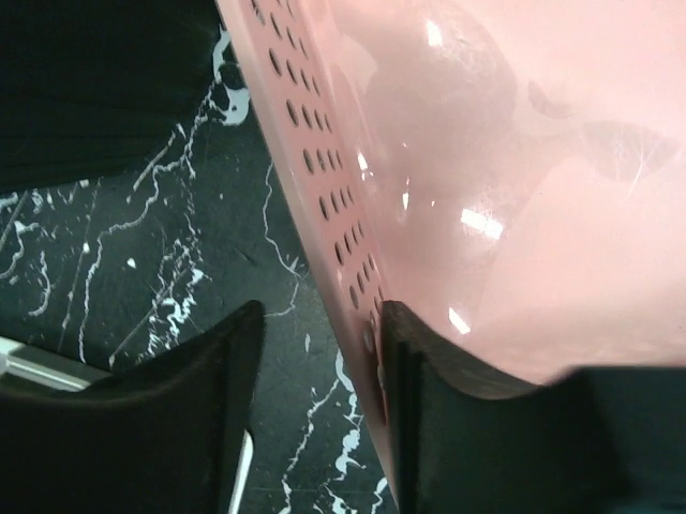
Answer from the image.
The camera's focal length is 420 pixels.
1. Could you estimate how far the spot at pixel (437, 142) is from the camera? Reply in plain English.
Around 0.183 metres.
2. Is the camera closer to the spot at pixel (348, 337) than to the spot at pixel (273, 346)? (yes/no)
Yes.
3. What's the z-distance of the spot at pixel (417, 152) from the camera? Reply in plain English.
The camera is 0.185 metres from the spot at pixel (417, 152).
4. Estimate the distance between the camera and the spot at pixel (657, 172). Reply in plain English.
Approximately 0.174 metres.
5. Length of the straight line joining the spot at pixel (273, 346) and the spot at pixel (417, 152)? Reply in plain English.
Close to 0.121 metres.
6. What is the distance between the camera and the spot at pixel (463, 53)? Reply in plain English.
The depth is 0.174 metres.
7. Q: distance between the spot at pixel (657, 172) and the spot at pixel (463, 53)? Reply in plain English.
Looks like 0.095 metres.
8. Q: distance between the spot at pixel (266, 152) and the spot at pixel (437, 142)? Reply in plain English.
That's roughly 0.079 metres.
